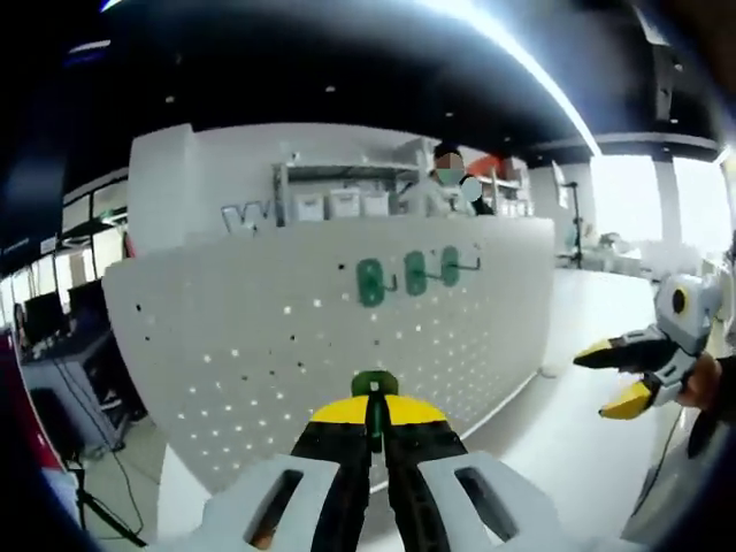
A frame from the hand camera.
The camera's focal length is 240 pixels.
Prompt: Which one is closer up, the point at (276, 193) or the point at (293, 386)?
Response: Looks like the point at (293, 386).

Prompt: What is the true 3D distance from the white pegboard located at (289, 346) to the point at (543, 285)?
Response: Just about 490 mm.

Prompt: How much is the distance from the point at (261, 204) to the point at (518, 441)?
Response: Estimated: 2665 mm.

